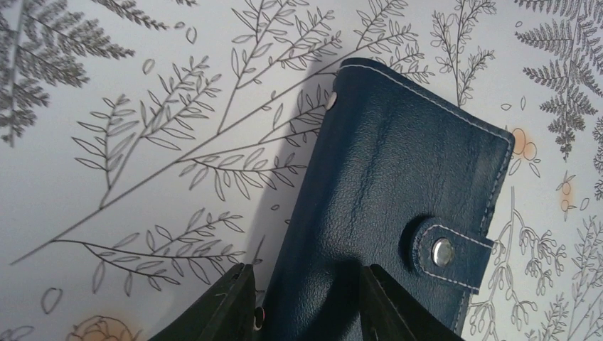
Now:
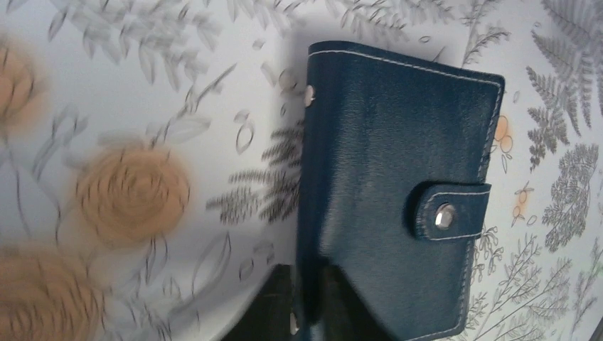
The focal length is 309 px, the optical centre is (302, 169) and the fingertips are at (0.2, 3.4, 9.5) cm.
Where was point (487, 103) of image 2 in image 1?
[496, 155]
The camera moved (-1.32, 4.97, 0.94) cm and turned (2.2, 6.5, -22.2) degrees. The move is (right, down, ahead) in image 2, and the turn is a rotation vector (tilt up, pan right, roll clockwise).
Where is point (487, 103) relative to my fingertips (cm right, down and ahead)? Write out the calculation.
Same point in image 1: (496, 155)
Lens distortion: small
With the camera's turn undone = (496, 155) rotated by (-2.2, -6.5, 22.2) degrees = (441, 231)
Parallax in y = 231 - 103 = 128 px
Pixels from centre = 231 - 169 = 62 px
Depth = (focal length * move down - pixels from centre * move ahead) / parallax = (309 * 4.97 - 62 * 0.94) / 128 = (1535.73 - 58.28) / 128 = 1477.45 / 128 = 11.5 cm
Right of the camera = (x - centre x) * depth / focal length = (487 - 302) * 11.5 / 309 = 6.9 cm
Down from the camera = (y - centre y) * depth / focal length = (103 - 169) * 11.5 / 309 = -2.5 cm
Offset = (right, down, depth) - fingertips = (6.9, -2.5, 11.5) - (0.2, 3.4, 9.5) = (6.7, -5.9, 2.0) cm
Would closing now pinch that exact spot? no
